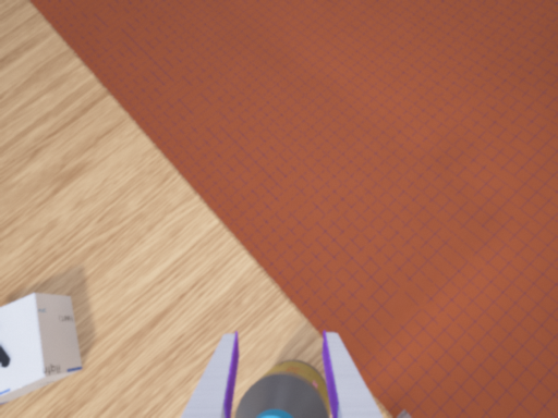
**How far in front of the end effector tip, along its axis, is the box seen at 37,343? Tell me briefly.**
Approx. 4.6 in.

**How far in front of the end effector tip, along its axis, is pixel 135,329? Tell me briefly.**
Approx. 5.9 in.

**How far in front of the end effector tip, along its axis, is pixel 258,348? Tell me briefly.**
Approx. 5.0 in.

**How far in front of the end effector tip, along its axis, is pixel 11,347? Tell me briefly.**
Approx. 4.6 in.

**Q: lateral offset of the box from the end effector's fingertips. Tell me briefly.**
Close to 7.8 in left.

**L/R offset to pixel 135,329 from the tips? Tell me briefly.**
For pixel 135,329: 5.3 in left.

